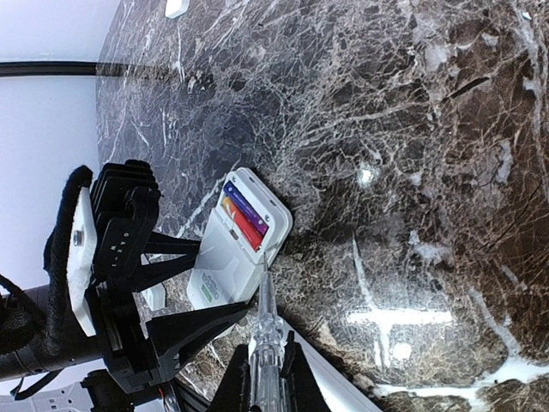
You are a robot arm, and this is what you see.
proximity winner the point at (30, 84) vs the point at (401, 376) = point at (401, 376)
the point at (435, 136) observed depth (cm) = 10.1
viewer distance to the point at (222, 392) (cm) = 6.4
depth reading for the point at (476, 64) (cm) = 8.2
